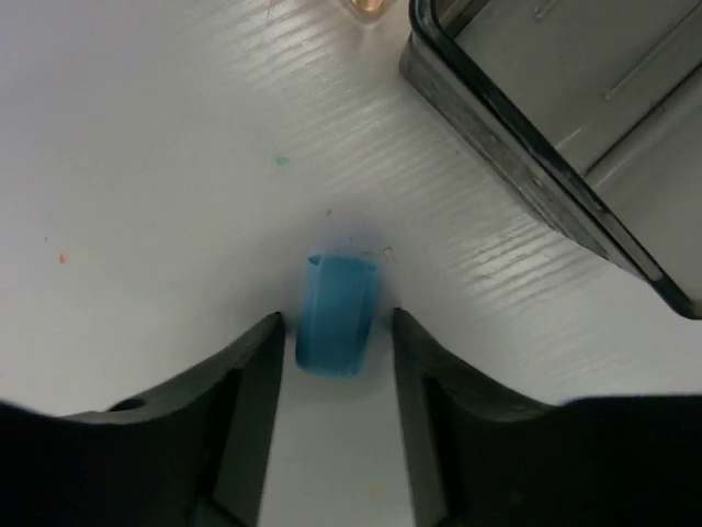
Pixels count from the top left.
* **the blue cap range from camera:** 133 millimetres
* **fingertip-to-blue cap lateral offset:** 2 millimetres right
